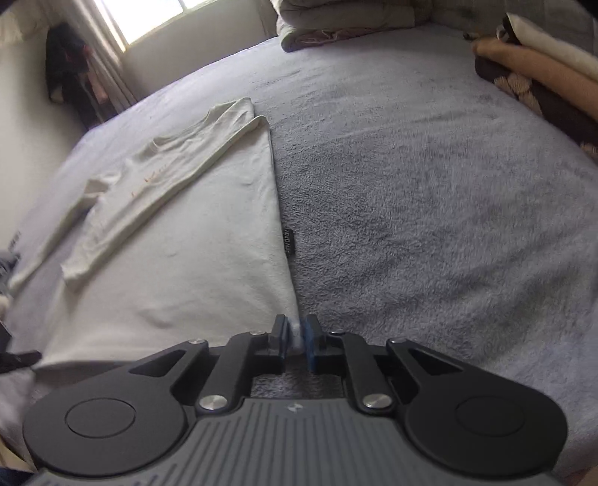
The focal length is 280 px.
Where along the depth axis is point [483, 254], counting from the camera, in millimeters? 148 millimeters
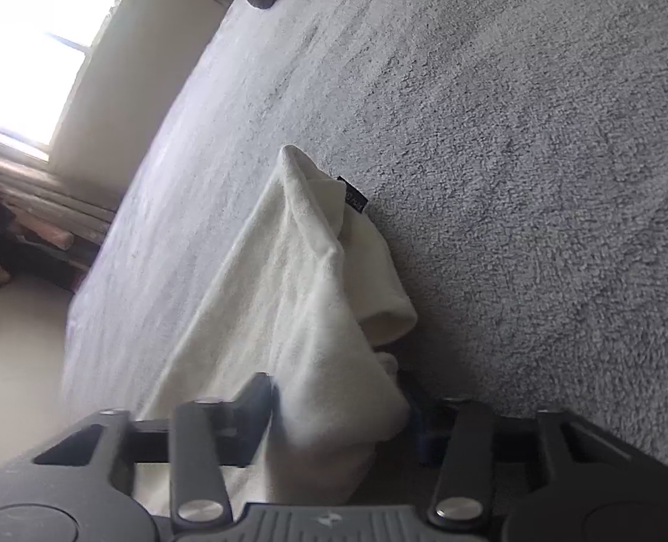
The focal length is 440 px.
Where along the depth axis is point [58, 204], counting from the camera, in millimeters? 2164 millimeters
